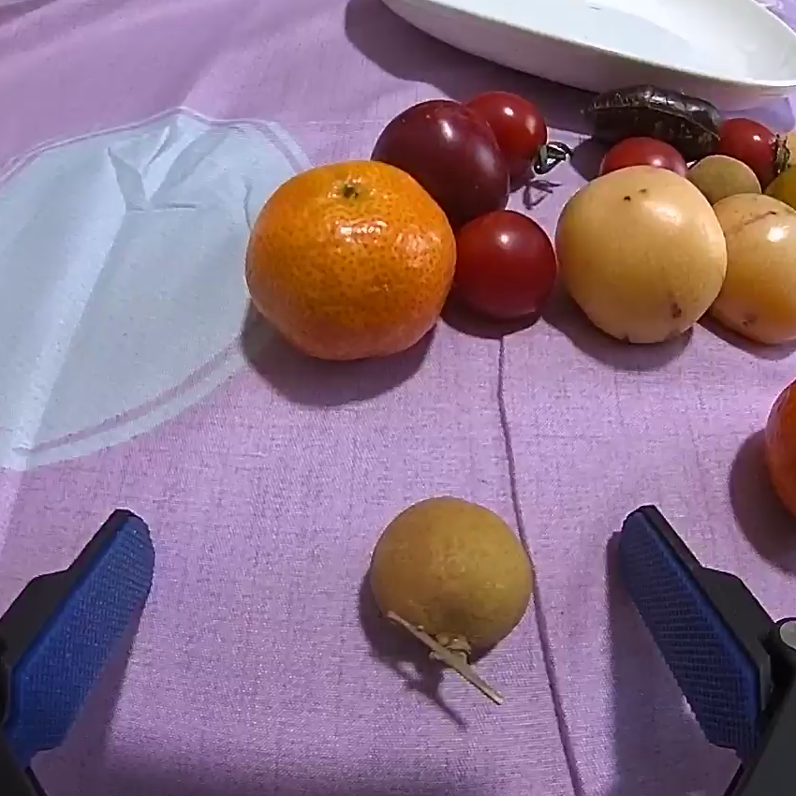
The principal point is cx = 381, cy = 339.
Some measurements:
Estimate the camera-relative 3D coordinates of the mandarin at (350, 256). Units: millimeters. Axes: x forward, y left, z up.
[115, 8, 19]
